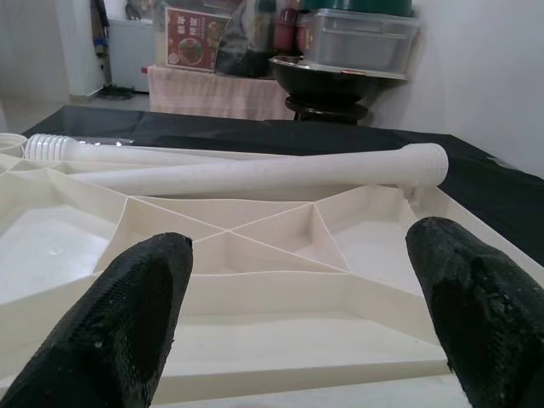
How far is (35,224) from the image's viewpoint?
27.7 cm

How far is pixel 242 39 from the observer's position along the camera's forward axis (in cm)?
117.7

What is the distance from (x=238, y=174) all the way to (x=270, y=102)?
0.991m

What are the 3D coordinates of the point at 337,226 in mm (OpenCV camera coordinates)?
(57, 20, 315)

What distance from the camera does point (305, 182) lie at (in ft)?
1.116

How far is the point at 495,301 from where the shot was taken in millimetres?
65

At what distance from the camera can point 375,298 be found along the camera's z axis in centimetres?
22.1

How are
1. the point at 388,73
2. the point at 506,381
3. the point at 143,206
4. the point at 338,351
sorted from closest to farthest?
the point at 506,381 < the point at 338,351 < the point at 143,206 < the point at 388,73

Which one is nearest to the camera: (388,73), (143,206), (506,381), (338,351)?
(506,381)

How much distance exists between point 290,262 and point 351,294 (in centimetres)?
4.9

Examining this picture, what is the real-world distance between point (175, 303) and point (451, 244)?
6.9 cm

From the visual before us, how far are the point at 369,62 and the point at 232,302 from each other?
2.926 feet

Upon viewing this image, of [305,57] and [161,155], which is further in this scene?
[305,57]

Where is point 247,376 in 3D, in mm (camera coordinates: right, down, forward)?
(-13, 85, 173)

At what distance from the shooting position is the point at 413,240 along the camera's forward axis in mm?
99

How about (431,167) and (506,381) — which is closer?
(506,381)

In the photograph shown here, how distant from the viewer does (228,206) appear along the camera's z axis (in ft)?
1.017

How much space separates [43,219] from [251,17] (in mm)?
1098

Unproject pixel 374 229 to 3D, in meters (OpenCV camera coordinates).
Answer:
(0.094, 0.023, 0.325)

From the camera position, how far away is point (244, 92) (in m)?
1.234

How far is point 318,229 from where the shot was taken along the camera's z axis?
0.298 metres

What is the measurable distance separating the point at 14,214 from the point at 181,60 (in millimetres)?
1044

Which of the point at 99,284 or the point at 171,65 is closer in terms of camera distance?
the point at 99,284
